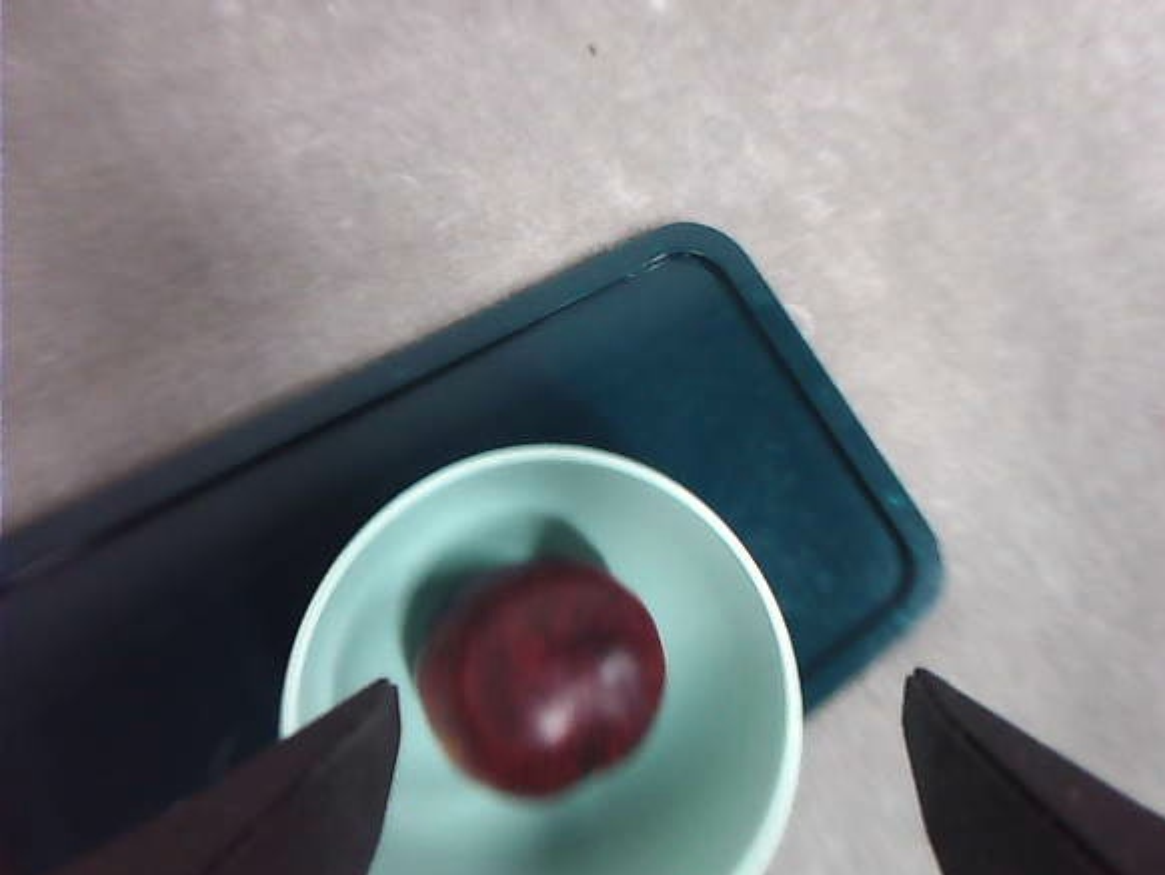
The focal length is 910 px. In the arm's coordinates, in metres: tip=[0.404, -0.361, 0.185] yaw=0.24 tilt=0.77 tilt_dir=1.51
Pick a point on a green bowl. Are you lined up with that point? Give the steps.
Green bowl: pixel (637, 861)
Going straight down, the gripper lands at: (542, 757)
Offset right in the image ≈ 0.029 m
Offset up in the image ≈ -0.024 m
Image right, in the arm's axes = (cos(yaw), sin(yaw)) = (cos(0.24), sin(0.24)) = (0.971, 0.238)
Image up, in the arm's axes = (-sin(yaw), cos(yaw)) = (-0.238, 0.971)
Move = offset right * image right + offset up * image up = 0.029 * (0.971, 0.238) + (-0.024) * (-0.238, 0.971) = (0.034, -0.016) m
Target = tip + move = (0.404, -0.361) + (0.034, -0.016) = (0.438, -0.377) m
Distance to move = sqrt(0.034^2 + (-0.016)^2) = 0.038 m
Lined up (within 0.02 m)? 0.038 >= 0.02, so no
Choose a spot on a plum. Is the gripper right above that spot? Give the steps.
Plum: pixel (541, 665)
Going straight down, the gripper lands at: (542, 757)
Offset right in the image ≈ -0.001 m
Offset up in the image ≈ 0.021 m
Image right, in the arm's axes = (cos(yaw), sin(yaw)) = (cos(0.24), sin(0.24)) = (0.971, 0.238)
Image up, in the arm's axes = (-sin(yaw), cos(yaw)) = (-0.238, 0.971)
Move = offset right * image right + offset up * image up = -0.001 * (0.971, 0.238) + 0.021 * (-0.238, 0.971) = (-0.006, 0.020) m
Target = tip + move = (0.404, -0.361) + (-0.006, 0.020) = (0.398, -0.341) m
Distance to move = sqrt((-0.006)^2 + 0.020^2) = 0.021 m
Lined up (within 0.02 m)? 0.021 >= 0.02, so no
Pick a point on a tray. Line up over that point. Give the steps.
Tray: pixel (153, 601)
Going straight down, the gripper lands at: (542, 757)
Offset right in the image ≈ -0.099 m
Offset up in the image ≈ 0.042 m
Image right, in the arm's axes = (cos(yaw), sin(yaw)) = (cos(0.24), sin(0.24)) = (0.971, 0.238)
Image up, in the arm's axes = (-sin(yaw), cos(yaw)) = (-0.238, 0.971)
Move = offset right * image right + offset up * image up = -0.099 * (0.971, 0.238) + 0.042 * (-0.238, 0.971) = (-0.106, 0.017) m
Target = tip + move = (0.404, -0.361) + (-0.106, 0.017) = (0.298, -0.344) m
Distance to move = sqrt((-0.106)^2 + 0.017^2) = 0.107 m
Already lined up (within 0.02 m)? 0.107 >= 0.02, so no
